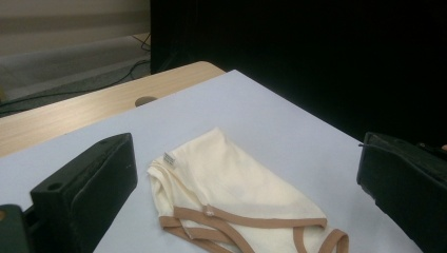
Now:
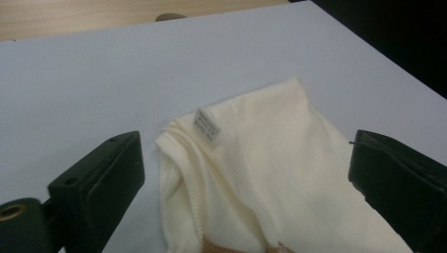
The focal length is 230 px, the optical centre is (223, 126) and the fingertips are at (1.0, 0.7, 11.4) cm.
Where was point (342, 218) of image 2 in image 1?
[243, 193]
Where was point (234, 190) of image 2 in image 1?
[185, 185]
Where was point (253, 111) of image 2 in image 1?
[194, 149]
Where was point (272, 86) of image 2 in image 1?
[204, 134]
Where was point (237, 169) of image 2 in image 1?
[187, 177]
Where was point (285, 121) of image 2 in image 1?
[212, 151]
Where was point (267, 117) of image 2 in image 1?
[202, 150]
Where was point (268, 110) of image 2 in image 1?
[202, 147]
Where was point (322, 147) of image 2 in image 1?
[233, 161]
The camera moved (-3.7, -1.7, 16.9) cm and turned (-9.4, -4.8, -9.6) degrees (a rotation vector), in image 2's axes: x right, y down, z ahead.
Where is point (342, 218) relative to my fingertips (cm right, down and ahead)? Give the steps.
Match in image 1: (243, 193)
Lens distortion: small
Without the rotation = (243, 193) rotated by (9.4, 4.8, 9.6) degrees = (253, 158)
Shift in x = 253 − 342 = -89 px
Pixels from centre = 253 − 223 = 30 px
Depth = (focal length × move right − pixels from centre × move ahead) ÷ shift = (230 × (-3.7) − 30 × 16.9) ÷ (-89) = (-851 − 507) ÷ (-89) = -1358 ÷ (-89) = 15.3 cm
Right of the camera = (x − centre x) × depth ÷ focal length = (342 − 223) × 15.3 ÷ 230 = 7.9 cm
Down from the camera = (y − centre y) × depth ÷ focal length = (218 − 126) × 15.3 ÷ 230 = 6.1 cm
From the fingertips = (right, down, depth) − fingertips = (7.9, 6.1, 15.3) − (1.0, 0.7, 11.4) = (6.9, 5.4, 3.9) cm
Between the fingers? no
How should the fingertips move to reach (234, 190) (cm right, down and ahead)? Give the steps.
Match in image 1: (185, 185)
Lens distortion: small
Without the rotation = (185, 185) rotated by (9.4, 4.8, 9.6) degrees = (199, 141)
Shift in y = 141 − 190 = -49 px
Pixels from centre = 141 − 126 = 15 px
Depth = (focal length × move down − pixels from centre × move ahead) ÷ shift = (230 × (-1.7) − 15 × 16.9) ÷ (-49) = (-391 − 253.5) ÷ (-49) = -644.5 ÷ (-49) = 13.2 cm
Right of the camera = (x − centre x) × depth ÷ focal length = (234 − 223) × 13.2 ÷ 230 = 0.6 cm
Down from the camera = (y − centre y) × depth ÷ focal length = (190 − 126) × 13.2 ÷ 230 = 3.7 cm
From the fingertips = (right, down, depth) − fingertips = (0.6, 3.7, 13.2) − (1.0, 0.7, 11.4) = (-0.4, 3.0, 1.8) cm
Between the fingers? no
